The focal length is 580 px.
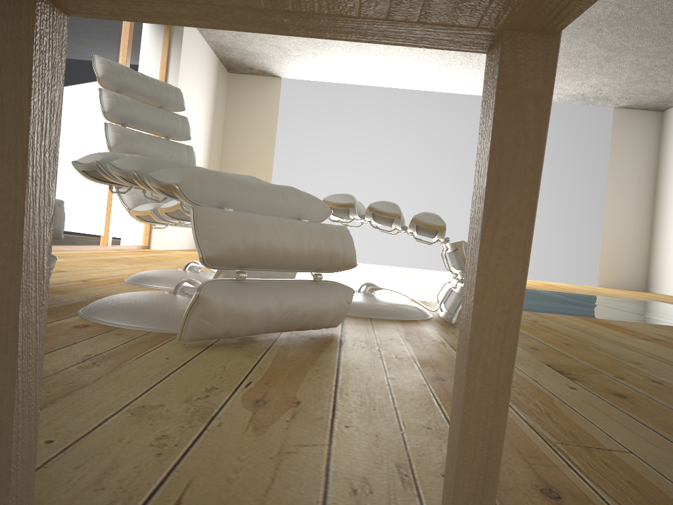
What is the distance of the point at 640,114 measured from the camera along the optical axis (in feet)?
26.0

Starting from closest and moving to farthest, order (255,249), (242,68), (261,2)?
(261,2), (255,249), (242,68)

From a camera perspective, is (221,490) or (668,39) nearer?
(221,490)

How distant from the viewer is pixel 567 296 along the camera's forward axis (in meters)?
4.64

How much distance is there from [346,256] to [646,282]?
7586 mm

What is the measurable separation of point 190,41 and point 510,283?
648 centimetres

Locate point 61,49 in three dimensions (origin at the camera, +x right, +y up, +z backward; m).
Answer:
(-0.18, 0.12, -0.39)

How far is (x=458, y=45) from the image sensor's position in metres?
0.38

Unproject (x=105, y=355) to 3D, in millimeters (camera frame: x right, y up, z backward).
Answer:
(-432, -225, -1088)

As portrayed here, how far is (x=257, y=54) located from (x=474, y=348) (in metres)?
7.23

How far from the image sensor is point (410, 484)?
2.06 ft

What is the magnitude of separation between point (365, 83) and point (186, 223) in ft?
19.5

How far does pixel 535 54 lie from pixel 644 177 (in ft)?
28.2

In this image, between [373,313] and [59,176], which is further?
[59,176]

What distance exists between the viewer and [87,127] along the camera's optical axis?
14.5ft

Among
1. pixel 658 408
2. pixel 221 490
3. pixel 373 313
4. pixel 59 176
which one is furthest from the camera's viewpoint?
pixel 59 176

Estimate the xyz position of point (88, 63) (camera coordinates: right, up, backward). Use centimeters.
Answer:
(-185, 128, -434)

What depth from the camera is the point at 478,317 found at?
1.20 feet

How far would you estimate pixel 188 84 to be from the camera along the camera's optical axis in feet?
20.7

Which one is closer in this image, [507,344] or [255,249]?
[507,344]

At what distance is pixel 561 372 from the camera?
1.37 metres

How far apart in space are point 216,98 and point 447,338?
6.45 m

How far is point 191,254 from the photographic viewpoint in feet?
18.8
